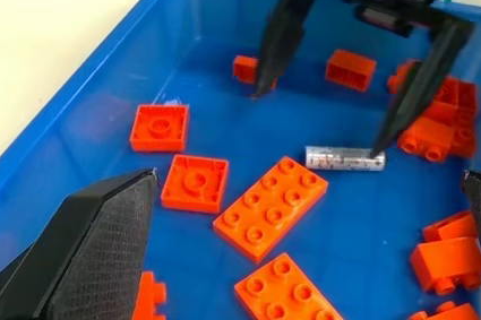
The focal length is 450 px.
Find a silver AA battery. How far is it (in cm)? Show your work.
Pixel: (321, 158)
Endpoints: (305, 157), (384, 160)
Span in pixels = sqrt((384 - 305)^2 + (160 - 157)^2) = 79 px
True span ≈ 4.6 cm
Distance = focal length * true span / span in pixels = 450 * 4.6 / 79 = 26.2 cm
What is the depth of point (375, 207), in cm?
24.6
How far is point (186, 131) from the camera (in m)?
0.267
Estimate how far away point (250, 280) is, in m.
0.203
